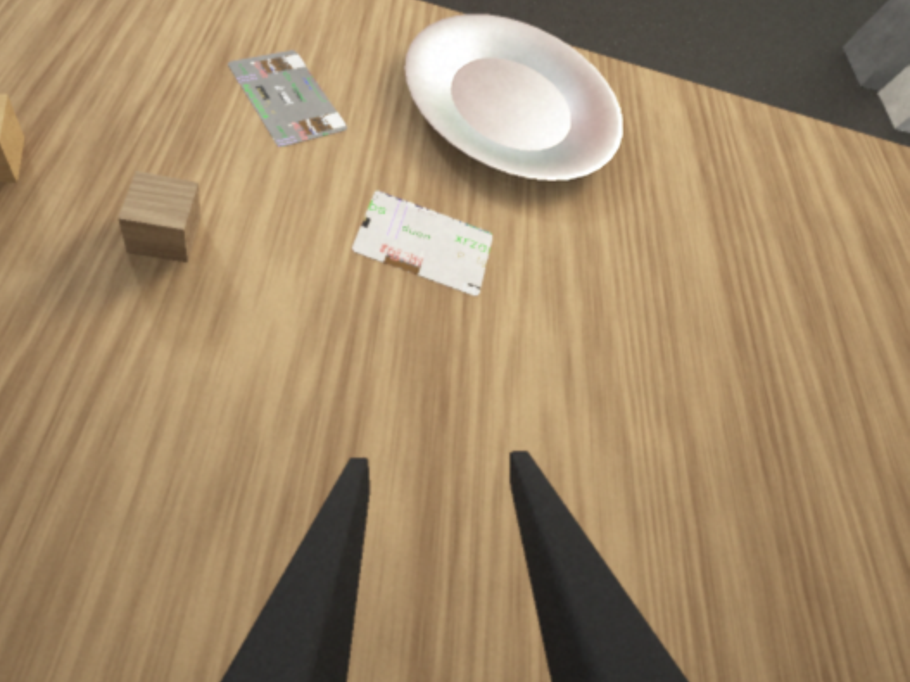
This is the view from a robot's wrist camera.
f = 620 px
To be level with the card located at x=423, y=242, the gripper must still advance 28 cm.
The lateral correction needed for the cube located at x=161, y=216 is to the left.
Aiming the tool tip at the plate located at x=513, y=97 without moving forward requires 7 cm to the right and 11 cm up.
